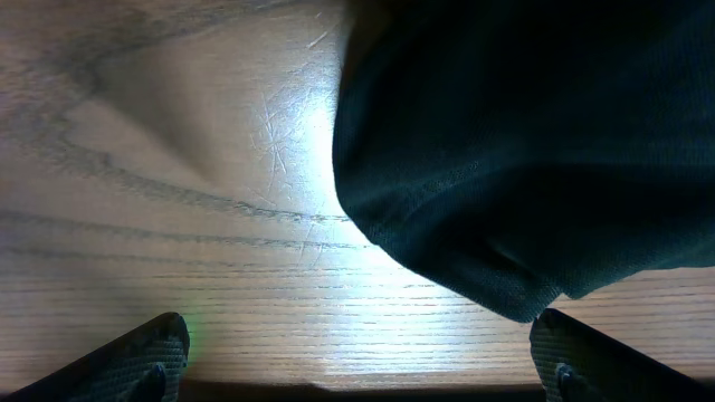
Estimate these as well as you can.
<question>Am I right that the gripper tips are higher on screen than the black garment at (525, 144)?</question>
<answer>No.</answer>
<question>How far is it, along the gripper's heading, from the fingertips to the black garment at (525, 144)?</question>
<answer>1.1 in.</answer>
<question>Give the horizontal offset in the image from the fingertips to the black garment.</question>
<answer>Right: 1.9 in.</answer>
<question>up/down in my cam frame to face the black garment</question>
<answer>Up.</answer>
